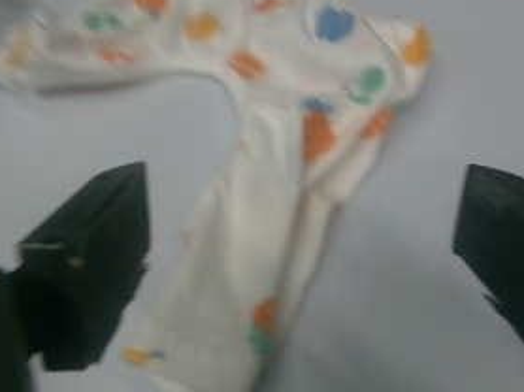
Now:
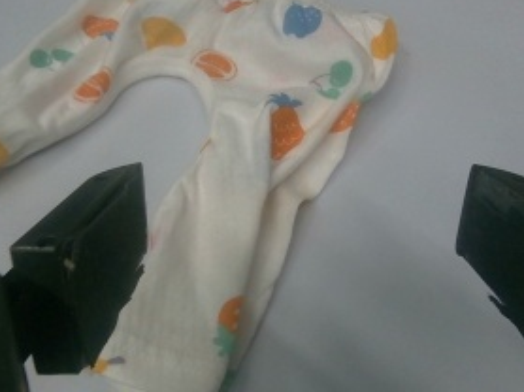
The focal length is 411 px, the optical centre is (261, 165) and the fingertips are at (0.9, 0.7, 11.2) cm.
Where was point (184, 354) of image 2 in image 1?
[220, 351]
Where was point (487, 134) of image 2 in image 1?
[510, 141]
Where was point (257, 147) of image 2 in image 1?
[289, 151]
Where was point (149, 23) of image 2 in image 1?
[187, 14]
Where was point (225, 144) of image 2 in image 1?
[257, 146]
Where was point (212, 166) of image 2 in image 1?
[244, 168]
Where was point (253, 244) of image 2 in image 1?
[286, 246]
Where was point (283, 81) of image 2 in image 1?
[315, 85]
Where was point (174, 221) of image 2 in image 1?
[209, 221]
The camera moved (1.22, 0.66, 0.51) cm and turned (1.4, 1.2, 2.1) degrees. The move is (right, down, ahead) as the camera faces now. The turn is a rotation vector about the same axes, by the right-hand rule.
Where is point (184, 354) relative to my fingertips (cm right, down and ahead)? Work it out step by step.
In image 1: (220, 351)
Lens distortion: small
Corrected for the turn = (220, 351) rotated by (-1.4, -1.2, -2.1) degrees = (218, 365)
Parallax in x = 218 − 184 = 34 px
Pixels from centre = 218 − 261 = -43 px
Depth = (focal length × move right − pixels from centre × move ahead) / parallax = (411 × 1.22 − (-43) × 0.51) / 34 = (501.42 − (-21.93)) / 34 = 523.35 / 34 = 15.4 cm
Right of the camera = (x − centre x) × depth / focal length = (184 − 261) × 15.4 / 411 = -2.9 cm
Down from the camera = (y − centre y) × depth / focal length = (354 − 165) × 15.4 / 411 = 7.1 cm
From the fingertips = (right, down, depth) − fingertips = (-2.9, 7.1, 15.4) − (0.9, 0.7, 11.2) = (-3.8, 6.4, 4.2) cm
Is that point where the fingertips would close? no
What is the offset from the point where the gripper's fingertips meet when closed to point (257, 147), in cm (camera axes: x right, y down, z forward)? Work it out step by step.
In image 1: (289, 151)
Lens distortion: small
Corrected for the turn = (289, 151) rotated by (-1.4, -1.2, -2.1) degrees = (280, 160)
Parallax in x = 280 − 257 = 23 px
Pixels from centre = 280 − 261 = 19 px
Depth = (focal length × move right − pixels from centre × move ahead) / parallax = (411 × 1.22 − 19 × 0.51) / 23 = (501.42 − 9.69) / 23 = 491.73 / 23 = 21.4 cm
Right of the camera = (x − centre x) × depth / focal length = (257 − 261) × 21.4 / 411 = -0.2 cm
Down from the camera = (y − centre y) × depth / focal length = (147 − 165) × 21.4 / 411 = -0.9 cm
From the fingertips = (right, down, depth) − fingertips = (-0.2, -0.9, 21.4) − (0.9, 0.7, 11.2) = (-1.1, -1.6, 10.2) cm
Is that point where the fingertips would close? no
